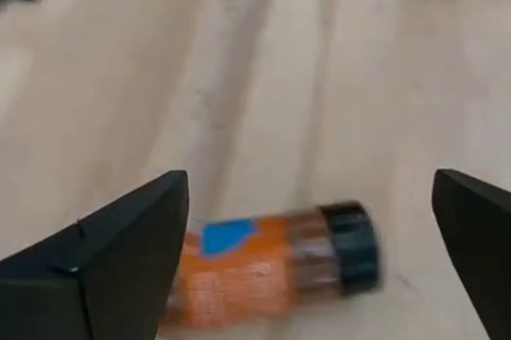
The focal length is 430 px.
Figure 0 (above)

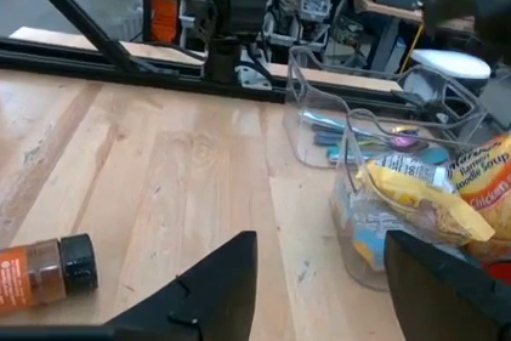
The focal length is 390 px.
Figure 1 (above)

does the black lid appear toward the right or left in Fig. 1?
left
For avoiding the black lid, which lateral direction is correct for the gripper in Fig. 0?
left
